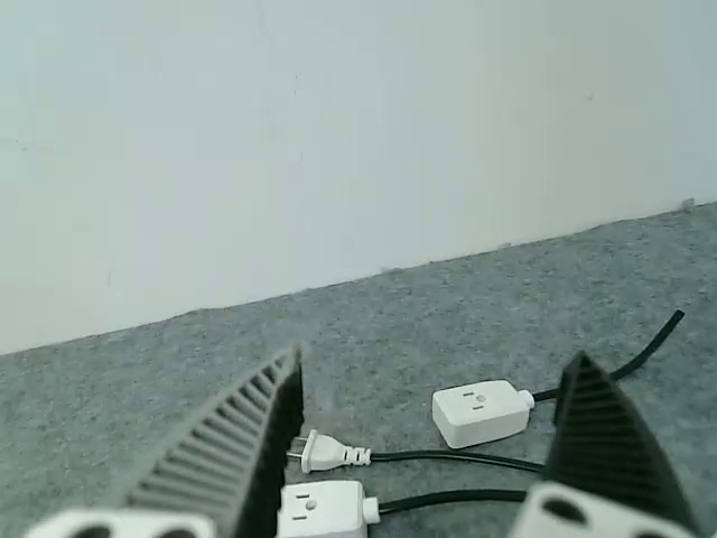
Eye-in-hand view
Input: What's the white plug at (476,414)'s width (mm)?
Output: 32 millimeters
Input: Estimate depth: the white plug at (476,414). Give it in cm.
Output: 28.5 centimeters
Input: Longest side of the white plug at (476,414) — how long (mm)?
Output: 60 millimeters
